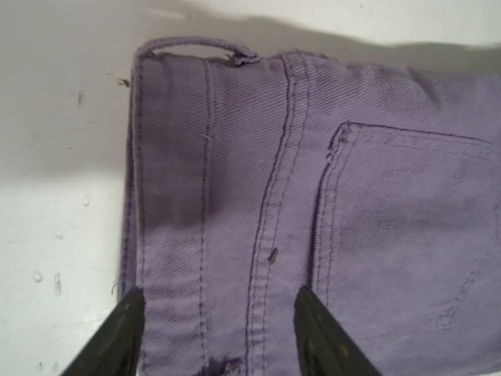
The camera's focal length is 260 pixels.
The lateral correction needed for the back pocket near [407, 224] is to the right.
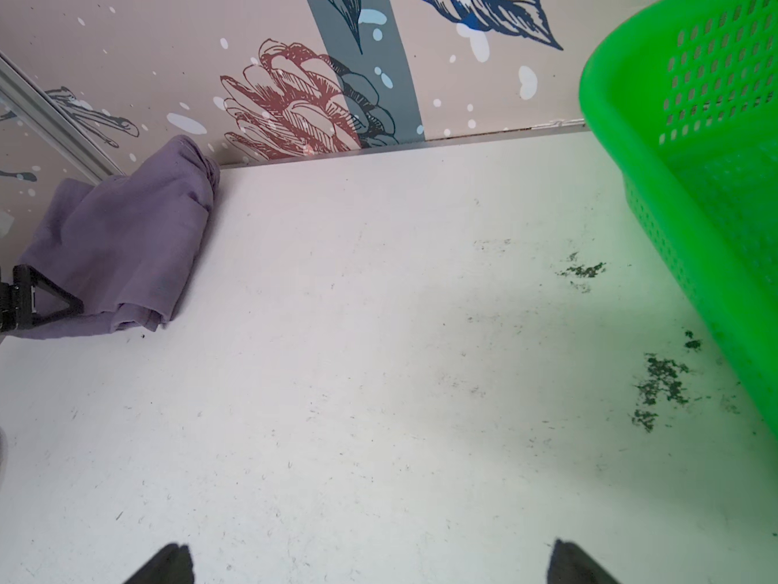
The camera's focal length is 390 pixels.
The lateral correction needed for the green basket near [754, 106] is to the right.
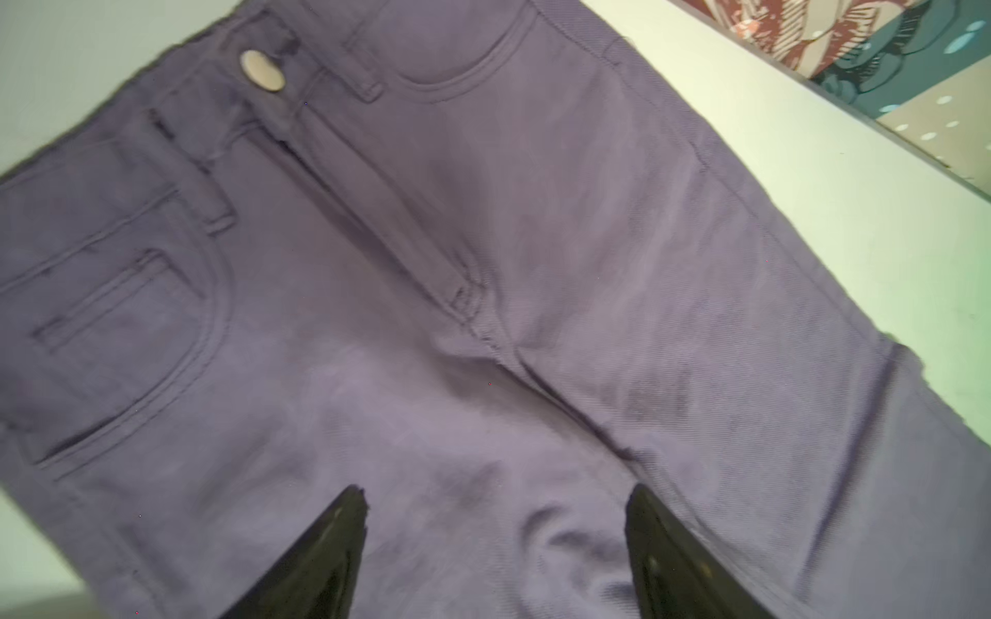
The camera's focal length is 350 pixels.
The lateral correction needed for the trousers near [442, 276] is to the left.
